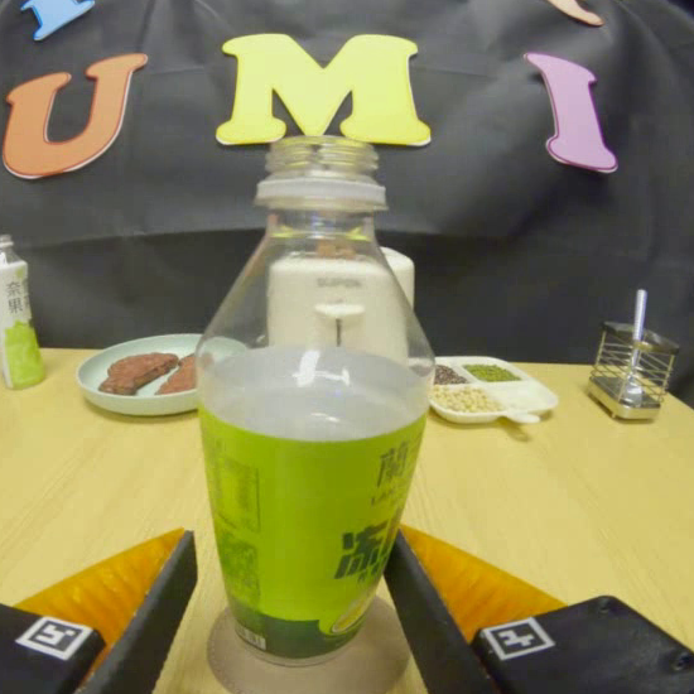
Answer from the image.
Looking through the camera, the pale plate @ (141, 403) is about 361 millimetres away.
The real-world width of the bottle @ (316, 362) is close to 56 millimetres.
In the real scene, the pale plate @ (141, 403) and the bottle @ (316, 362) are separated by 312 millimetres, point to point.
